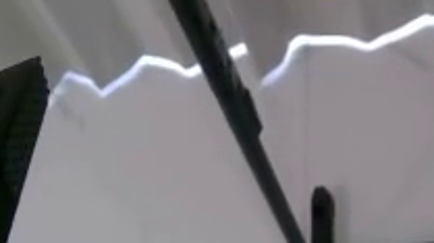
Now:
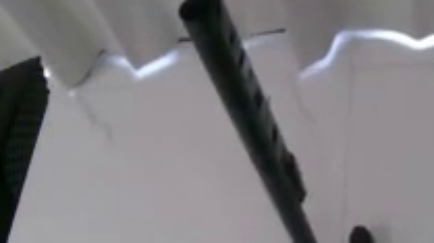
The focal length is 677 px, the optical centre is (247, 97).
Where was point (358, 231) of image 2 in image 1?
[319, 191]
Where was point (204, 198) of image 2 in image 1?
[175, 176]
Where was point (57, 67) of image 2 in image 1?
hidden
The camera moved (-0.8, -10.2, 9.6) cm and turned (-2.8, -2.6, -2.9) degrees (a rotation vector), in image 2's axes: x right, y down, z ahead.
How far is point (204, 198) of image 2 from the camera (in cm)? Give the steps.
In image 1: (175, 176)
Lens distortion: small
Without the rotation = (175, 176) rotated by (2.8, 2.6, 2.9) degrees = (203, 139)
Parallax in y = 139 - 198 = -59 px
Pixels from centre = 139 - 97 = 42 px
Depth = (focal length · move down - pixels from centre · move ahead) / parallax = (677 · (-10.2) - 42 · 9.6) / (-59) = (-6905.4 - 403.2) / (-59) = -7308.6 / (-59) = 123.9 cm
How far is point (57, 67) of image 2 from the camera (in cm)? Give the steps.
In image 1: hidden, so can't triangulate
Estimated depth ≈ 146.2 cm
